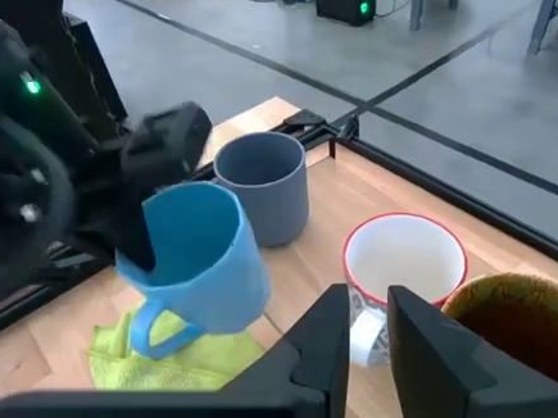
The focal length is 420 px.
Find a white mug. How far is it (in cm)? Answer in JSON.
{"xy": [403, 250], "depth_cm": 29.6}
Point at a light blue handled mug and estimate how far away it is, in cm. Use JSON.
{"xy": [205, 284], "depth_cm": 25.9}
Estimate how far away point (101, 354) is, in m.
0.493
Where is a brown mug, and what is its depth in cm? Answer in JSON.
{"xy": [517, 308], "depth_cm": 27.1}
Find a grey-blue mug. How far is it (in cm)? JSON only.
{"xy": [261, 168], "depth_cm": 60.3}
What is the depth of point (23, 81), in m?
0.197
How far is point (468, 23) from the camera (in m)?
3.490
